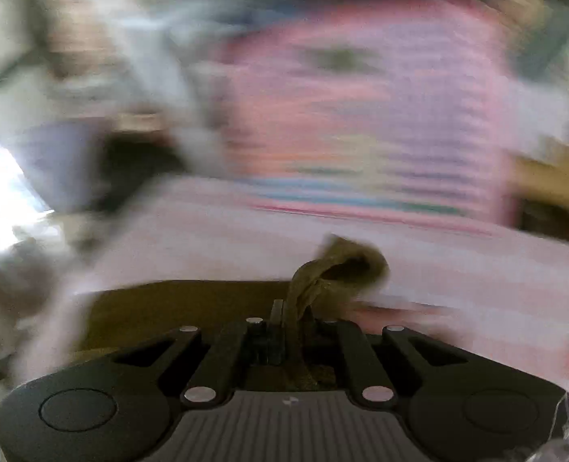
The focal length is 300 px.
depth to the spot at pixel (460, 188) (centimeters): 23.9
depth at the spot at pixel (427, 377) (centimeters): 5.8
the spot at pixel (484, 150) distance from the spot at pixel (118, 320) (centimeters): 42.7
